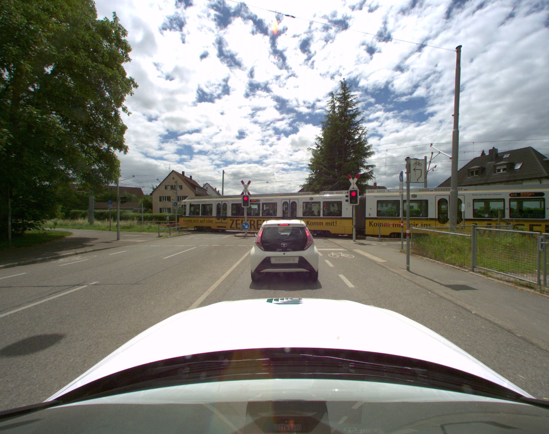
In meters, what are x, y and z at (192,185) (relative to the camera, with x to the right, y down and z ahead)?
(-21.42, -8.20, 58.18)

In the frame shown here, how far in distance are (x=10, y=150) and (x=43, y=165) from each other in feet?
5.50

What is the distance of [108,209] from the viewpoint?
47.1m

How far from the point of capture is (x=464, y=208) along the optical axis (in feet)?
38.7

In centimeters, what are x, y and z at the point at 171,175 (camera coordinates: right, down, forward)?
(-2536, -1013, 5467)

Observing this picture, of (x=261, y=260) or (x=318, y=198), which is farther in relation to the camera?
(x=318, y=198)

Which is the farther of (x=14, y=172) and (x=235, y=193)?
(x=235, y=193)

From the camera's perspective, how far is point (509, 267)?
5.47m

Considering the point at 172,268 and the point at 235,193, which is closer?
the point at 172,268

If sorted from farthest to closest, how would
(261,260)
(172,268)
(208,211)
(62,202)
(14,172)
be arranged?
1. (208,211)
2. (62,202)
3. (14,172)
4. (172,268)
5. (261,260)

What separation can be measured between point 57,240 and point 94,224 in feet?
43.4

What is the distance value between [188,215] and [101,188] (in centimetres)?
914

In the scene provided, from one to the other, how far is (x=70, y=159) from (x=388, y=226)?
61.6ft

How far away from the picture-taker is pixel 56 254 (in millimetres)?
9332

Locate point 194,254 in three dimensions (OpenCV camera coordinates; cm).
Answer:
(-330, 152, 915)

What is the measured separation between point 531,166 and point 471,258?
117 feet

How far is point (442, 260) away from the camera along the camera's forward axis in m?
6.61

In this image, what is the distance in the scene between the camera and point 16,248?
10.7 meters

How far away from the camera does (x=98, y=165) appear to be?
16.3 metres

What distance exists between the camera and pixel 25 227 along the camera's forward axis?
13.0 metres

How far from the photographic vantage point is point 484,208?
14.9 metres

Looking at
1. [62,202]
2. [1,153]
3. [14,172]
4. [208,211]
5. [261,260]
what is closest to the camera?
[261,260]

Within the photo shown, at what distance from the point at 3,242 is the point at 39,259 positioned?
236 inches
